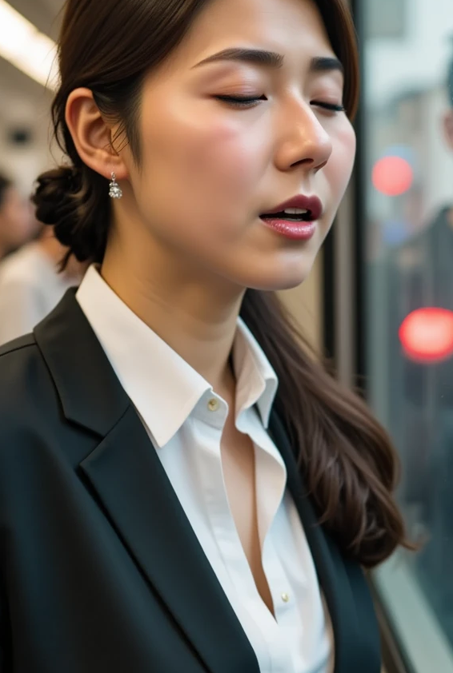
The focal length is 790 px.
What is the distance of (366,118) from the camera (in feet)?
7.72

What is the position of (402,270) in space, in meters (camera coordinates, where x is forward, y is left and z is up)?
(2.30, -0.51, 0.19)

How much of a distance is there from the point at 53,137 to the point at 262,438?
1.67 ft

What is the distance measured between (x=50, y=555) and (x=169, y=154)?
458mm

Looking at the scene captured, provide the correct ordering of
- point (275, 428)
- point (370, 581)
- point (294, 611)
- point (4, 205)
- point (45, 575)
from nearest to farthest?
point (45, 575) < point (294, 611) < point (275, 428) < point (370, 581) < point (4, 205)

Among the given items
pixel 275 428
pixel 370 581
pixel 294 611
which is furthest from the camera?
pixel 370 581

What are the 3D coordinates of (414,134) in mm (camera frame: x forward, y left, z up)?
(2134, -508, 544)

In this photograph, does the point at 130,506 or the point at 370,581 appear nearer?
the point at 130,506

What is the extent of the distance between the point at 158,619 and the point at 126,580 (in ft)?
0.18

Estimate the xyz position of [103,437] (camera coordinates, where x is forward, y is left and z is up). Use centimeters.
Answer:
(92, 14, -12)

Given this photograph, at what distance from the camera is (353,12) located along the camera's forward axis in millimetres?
2302

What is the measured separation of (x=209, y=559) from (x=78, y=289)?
0.40 metres

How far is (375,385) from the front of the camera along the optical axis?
246cm

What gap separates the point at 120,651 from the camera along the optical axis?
32.1 inches

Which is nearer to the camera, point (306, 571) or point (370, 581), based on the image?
point (306, 571)

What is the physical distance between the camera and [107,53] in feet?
3.00

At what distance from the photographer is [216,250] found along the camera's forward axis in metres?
0.90

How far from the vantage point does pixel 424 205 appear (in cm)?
213

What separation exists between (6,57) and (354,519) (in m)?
2.92

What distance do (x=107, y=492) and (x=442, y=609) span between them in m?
1.23

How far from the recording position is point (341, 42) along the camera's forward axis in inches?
39.4

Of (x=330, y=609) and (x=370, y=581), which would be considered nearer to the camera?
(x=330, y=609)

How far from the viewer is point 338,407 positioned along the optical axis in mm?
1255
